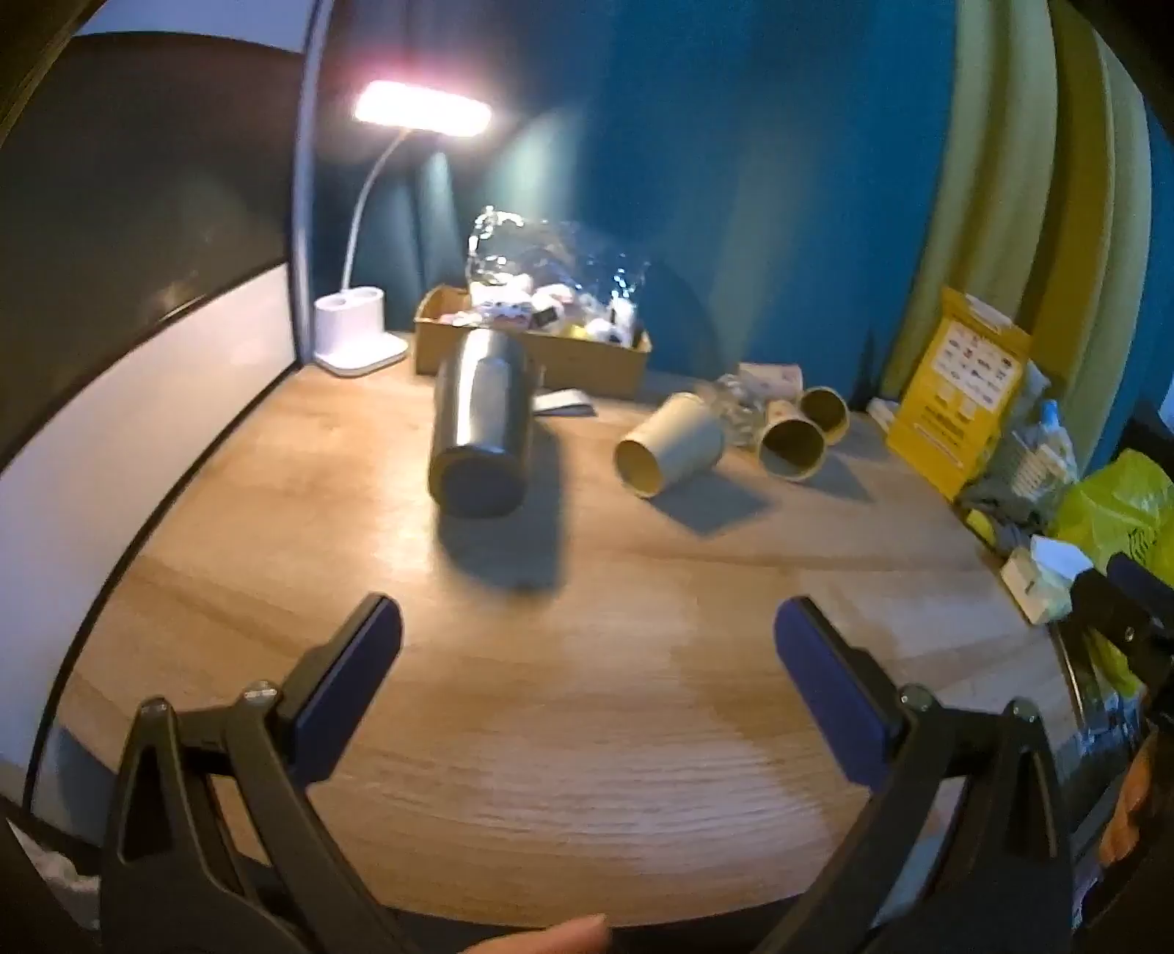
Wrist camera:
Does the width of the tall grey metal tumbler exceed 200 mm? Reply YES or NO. NO
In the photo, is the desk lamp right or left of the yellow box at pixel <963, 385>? Left
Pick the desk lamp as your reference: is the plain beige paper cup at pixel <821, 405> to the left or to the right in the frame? Right
